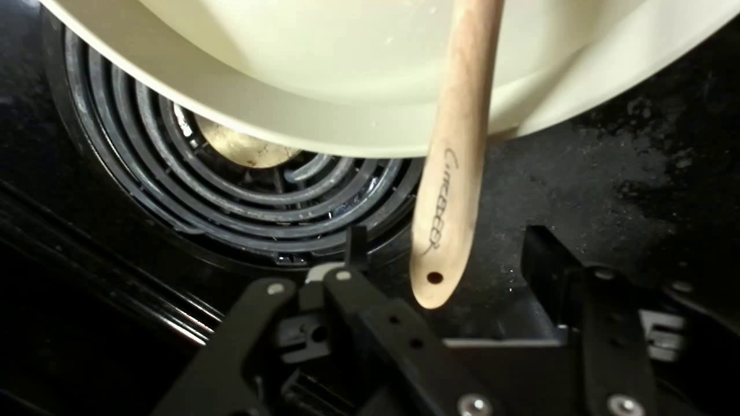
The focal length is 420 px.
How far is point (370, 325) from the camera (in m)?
0.093
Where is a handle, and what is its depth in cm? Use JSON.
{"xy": [448, 195], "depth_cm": 13.5}
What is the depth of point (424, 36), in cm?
17.3
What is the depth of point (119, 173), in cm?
24.5
